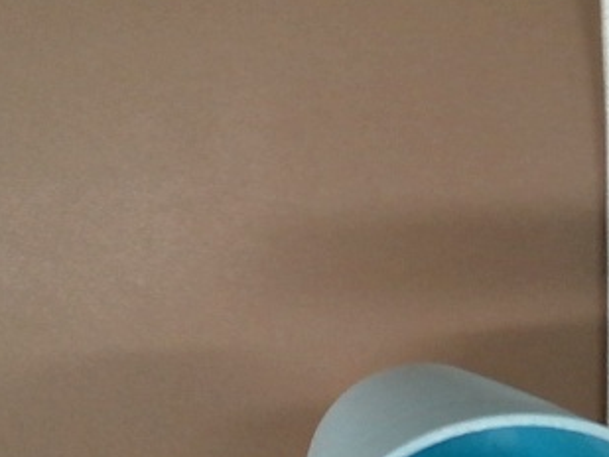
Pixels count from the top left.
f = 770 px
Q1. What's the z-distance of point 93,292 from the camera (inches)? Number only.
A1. 11.3

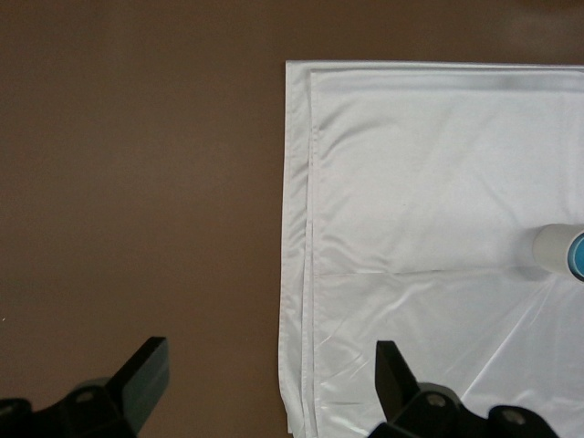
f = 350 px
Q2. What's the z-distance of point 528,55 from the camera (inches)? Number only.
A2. 23.6

